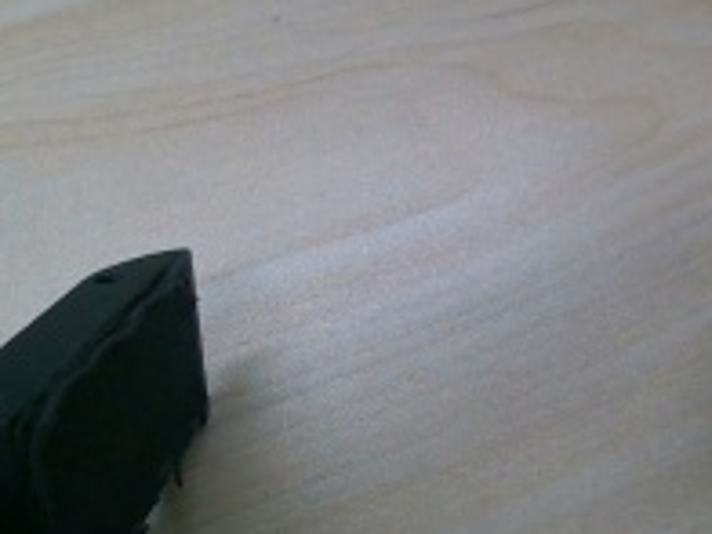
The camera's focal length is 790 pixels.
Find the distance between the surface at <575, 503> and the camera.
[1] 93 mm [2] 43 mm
1
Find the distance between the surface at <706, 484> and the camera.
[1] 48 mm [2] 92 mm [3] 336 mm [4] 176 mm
2
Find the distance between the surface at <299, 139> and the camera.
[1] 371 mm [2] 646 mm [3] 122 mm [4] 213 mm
3
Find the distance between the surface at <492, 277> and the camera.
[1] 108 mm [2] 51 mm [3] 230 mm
1
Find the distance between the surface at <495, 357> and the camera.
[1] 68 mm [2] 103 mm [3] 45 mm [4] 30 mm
2
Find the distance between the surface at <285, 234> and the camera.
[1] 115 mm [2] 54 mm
1
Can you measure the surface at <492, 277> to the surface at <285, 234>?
30 mm
